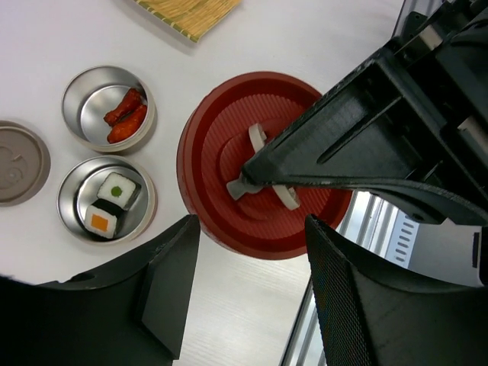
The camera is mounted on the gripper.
Where is the red round lid at <253, 225> left-right relative to the gripper fingers, and how far (mm)? Roughly is fine.
Answer:
Roughly 2 millimetres right.
How far does the TCP still need to travel forward to reach the level of the tan round lid at <24, 154> (mm)? Roughly is fine.
Answer:
Looks like 204 millimetres.
Which way, and how far, should the hand shift sideways to be centered on the tan round lid at <24, 154> (mm)? Roughly is fine.
Answer:
For the tan round lid at <24, 154>: 307 millimetres left.
How much approach distance remains between the fingertips and the red round lid at <253, 225> (mm)? Roughly is fine.
Answer:
Roughly 15 millimetres ahead of the tips.
